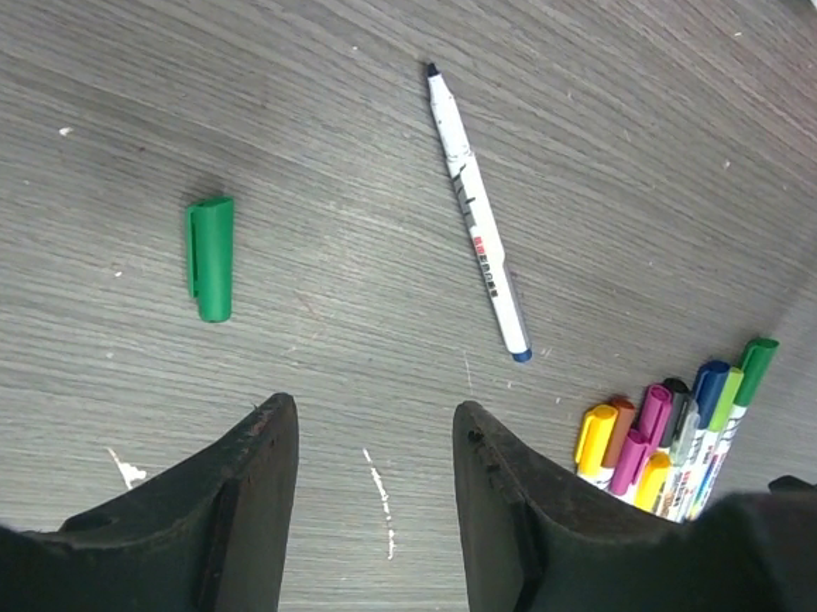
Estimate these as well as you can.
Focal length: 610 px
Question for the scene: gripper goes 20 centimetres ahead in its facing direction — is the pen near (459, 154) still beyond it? No.
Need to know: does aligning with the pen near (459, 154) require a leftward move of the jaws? No.
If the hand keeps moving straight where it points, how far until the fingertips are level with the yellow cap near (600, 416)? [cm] 8.5 centimetres.
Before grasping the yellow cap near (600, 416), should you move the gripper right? Yes.
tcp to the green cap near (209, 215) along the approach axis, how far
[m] 0.065 metres.
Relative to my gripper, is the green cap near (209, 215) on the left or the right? Left.
